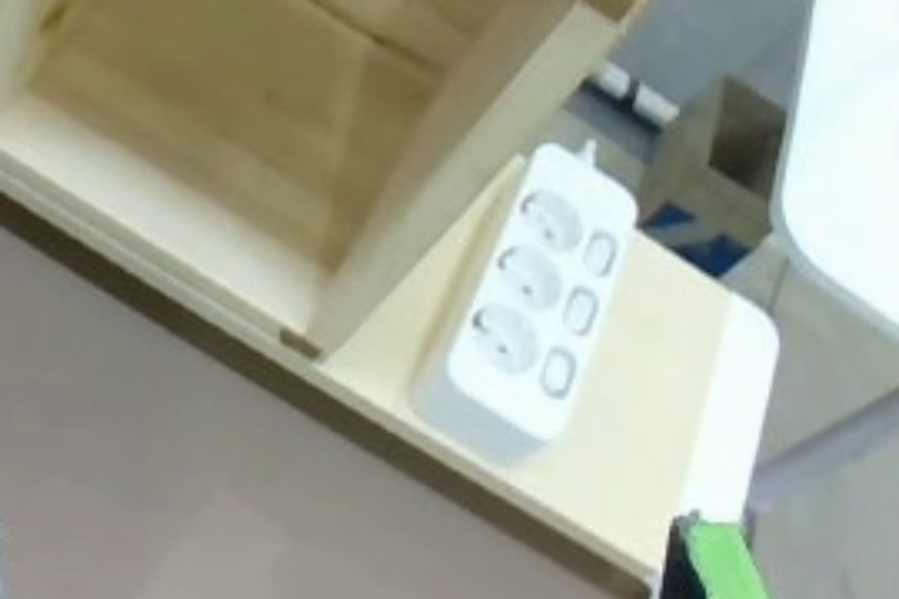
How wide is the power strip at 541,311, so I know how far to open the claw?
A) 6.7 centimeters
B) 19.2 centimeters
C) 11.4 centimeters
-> A) 6.7 centimeters
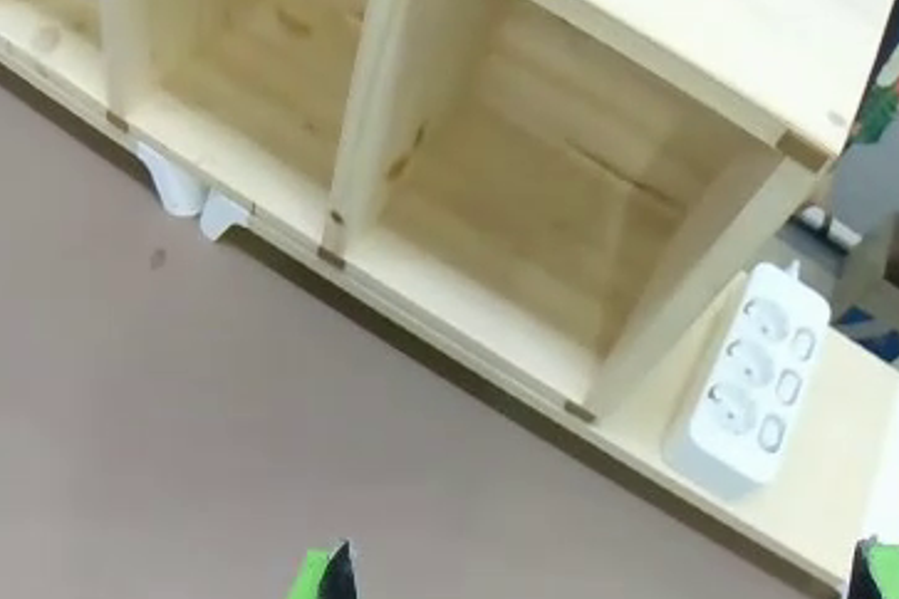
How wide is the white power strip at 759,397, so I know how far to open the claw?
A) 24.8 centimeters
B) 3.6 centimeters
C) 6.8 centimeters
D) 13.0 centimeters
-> C) 6.8 centimeters
